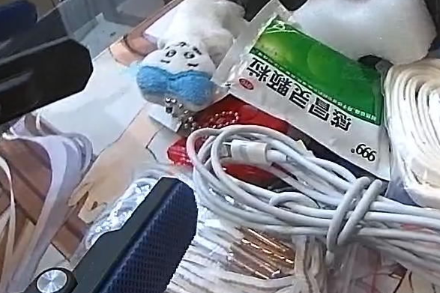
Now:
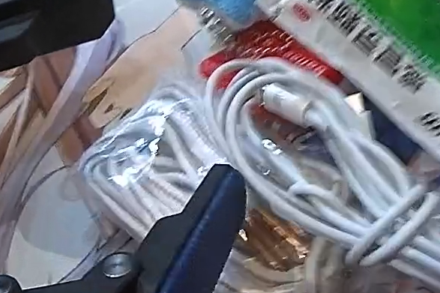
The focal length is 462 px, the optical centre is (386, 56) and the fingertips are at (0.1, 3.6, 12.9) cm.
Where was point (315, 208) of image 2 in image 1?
[291, 210]
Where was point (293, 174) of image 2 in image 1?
[267, 194]
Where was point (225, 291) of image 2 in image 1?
out of view
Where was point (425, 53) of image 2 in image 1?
[347, 101]
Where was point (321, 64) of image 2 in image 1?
[269, 121]
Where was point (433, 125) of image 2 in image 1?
[366, 153]
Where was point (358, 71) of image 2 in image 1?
[299, 122]
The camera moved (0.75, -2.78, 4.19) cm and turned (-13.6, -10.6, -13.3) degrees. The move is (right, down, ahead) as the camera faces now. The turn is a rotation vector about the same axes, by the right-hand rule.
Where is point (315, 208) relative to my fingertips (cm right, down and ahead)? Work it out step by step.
Match in image 1: (291, 210)
Lens distortion: large, but it mostly cancels out here
Without the rotation = (291, 210) rotated by (13.6, 10.6, 13.3) degrees = (361, 79)
Shift in y = 79 - 208 = -129 px
Pixels from centre = 79 - 56 = 23 px
Depth = (focal length · move down - pixels from centre · move ahead) / shift = (462 · (-2.78) - 23 · 4.19) / (-129) = (-1284.36 - 96.37) / (-129) = -1380.73 / (-129) = 10.7 cm
Right of the camera ≈ -1.7 cm
Down from the camera ≈ 3.7 cm
From the fingertips = (right, down, depth) - fingertips = (-1.7, 3.7, 10.7) - (0.1, 3.6, 12.9) = (-1.8, 0.1, -2.2) cm
Between the fingers? yes
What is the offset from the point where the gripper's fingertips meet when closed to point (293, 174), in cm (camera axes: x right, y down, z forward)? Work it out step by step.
Match in image 1: (267, 194)
Lens distortion: large, but it mostly cancels out here
Without the rotation = (267, 194) rotated by (13.6, 10.6, 13.3) degrees = (343, 59)
Shift in y = 59 - 174 = -115 px
Pixels from centre = 59 - 56 = 3 px
Depth = (focal length · move down - pixels from centre · move ahead) / shift = (462 · (-2.78) - 3 · 4.19) / (-115) = (-1284.36 - 12.57) / (-115) = -1296.93 / (-115) = 11.3 cm
Right of the camera ≈ -2.4 cm
Down from the camera ≈ 3.0 cm
From the fingertips = (right, down, depth) - fingertips = (-2.4, 3.0, 11.3) - (0.1, 3.6, 12.9) = (-2.5, -0.6, -1.6) cm
Between the fingers? maybe
